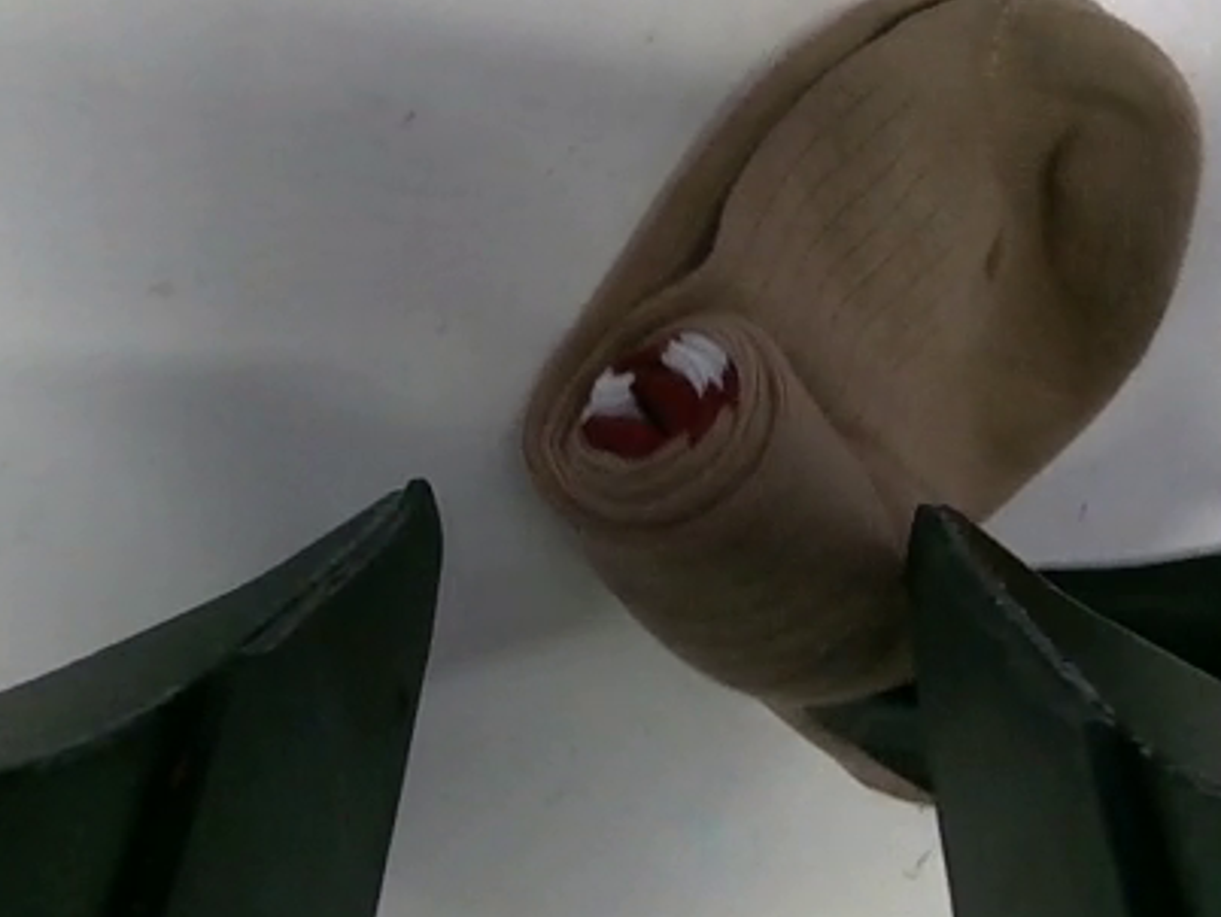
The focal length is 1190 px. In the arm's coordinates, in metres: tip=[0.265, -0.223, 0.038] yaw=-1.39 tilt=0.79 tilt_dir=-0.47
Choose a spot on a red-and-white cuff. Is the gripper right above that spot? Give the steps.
Red-and-white cuff: at (657, 393)
Going straight down, the gripper lands at: (674, 525)
Error right in the image ≈ 0.001 m
Error up in the image ≈ 0.016 m
Image right, in the arm's axes = (cos(yaw), sin(yaw)) = (cos(-1.39), sin(-1.39)) = (0.180, -0.984)
Image up, in the arm's axes = (-sin(yaw), cos(yaw)) = (0.984, 0.180)
Move = error right * image right + error up * image up = 0.001 * (0.180, -0.984) + 0.016 * (0.984, 0.180) = (0.016, 0.002) m
New position = tip + move = (0.265, -0.223) + (0.016, 0.002) = (0.281, -0.221) m
Distance to move = sqrt(0.016^2 + 0.002^2) = 0.016 m
Lined up (within 0.02 m)? 0.016 < 0.02, so yes
